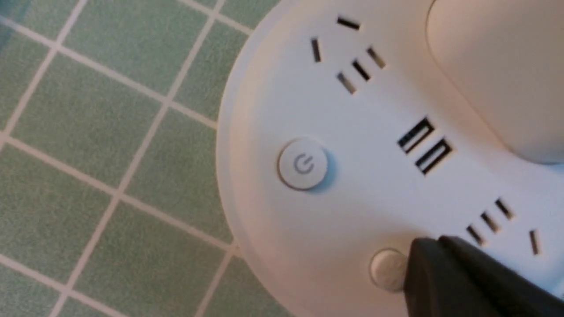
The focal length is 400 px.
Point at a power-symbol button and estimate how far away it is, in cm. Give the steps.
Location: (302, 163)
Opposite edges: (302, 138), (302, 189)
Size in the image = 189 - 138 = 51 px
Actual size ~ 1.6 cm
Depth = focal length * actual size / size in the image = 400 * 1.6 / 51 = 12.5 cm
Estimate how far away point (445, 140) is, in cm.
12.8
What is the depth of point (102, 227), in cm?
14.8
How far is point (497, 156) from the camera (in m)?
0.127
